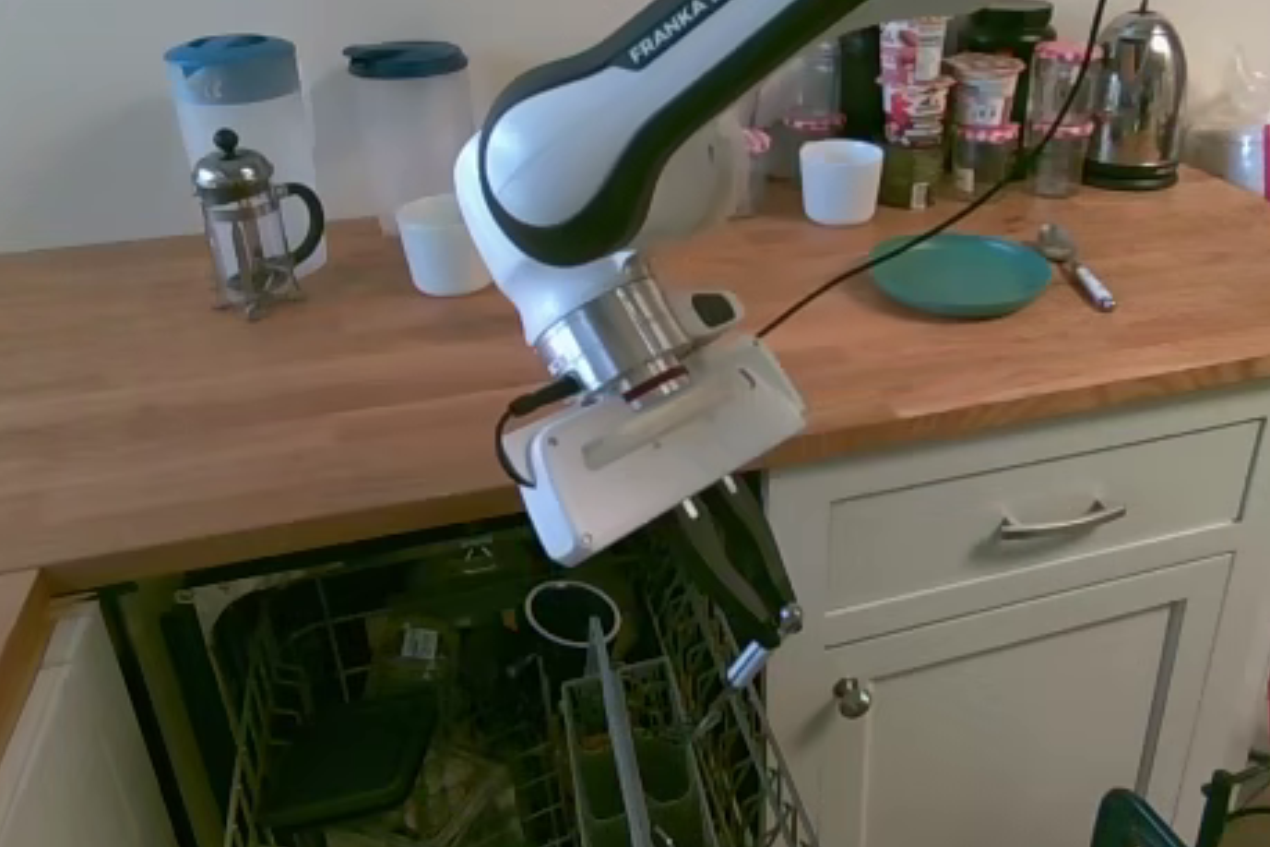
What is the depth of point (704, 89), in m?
0.52
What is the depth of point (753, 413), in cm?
69.2
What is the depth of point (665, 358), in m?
0.66
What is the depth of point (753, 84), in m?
0.53
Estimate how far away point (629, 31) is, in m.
0.53
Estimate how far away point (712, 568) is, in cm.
65.0
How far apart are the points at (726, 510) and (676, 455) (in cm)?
4.8
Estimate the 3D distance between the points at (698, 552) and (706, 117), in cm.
26.5
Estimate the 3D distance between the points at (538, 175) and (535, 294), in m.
0.13
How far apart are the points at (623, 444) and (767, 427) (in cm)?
10.4
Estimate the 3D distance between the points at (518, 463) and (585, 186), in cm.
16.7
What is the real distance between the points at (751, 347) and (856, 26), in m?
0.25
